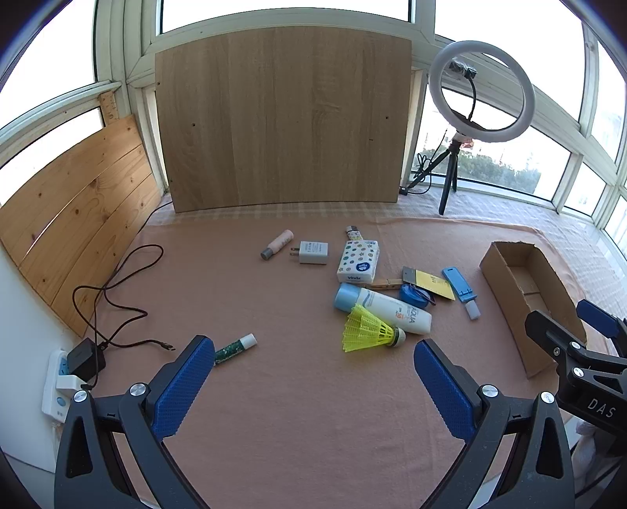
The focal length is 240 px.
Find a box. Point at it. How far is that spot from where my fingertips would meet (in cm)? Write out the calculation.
Where the fingertips would meet: pixel (314, 330), depth ≈ 13.1 cm
Box: pixel (357, 262), depth ≈ 36.3 cm
Ahead = object depth − fingertip depth = 36.3 − 13.1 = 23.2 cm
Right of the fingertips ≈ 6.5 cm
Down from the fingertips ≈ -4.2 cm
Straight-line distance = √(ahead² + right² + down²) = √(23.2² + 6.5² + (-4.2)²) = 24.5 cm
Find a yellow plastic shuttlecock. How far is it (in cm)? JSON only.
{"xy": [364, 331], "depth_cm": 28.0}
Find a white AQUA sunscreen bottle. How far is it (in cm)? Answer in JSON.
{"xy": [397, 313], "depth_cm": 31.0}
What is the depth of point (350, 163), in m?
0.494
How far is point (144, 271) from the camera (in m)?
0.383
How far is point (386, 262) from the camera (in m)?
0.414
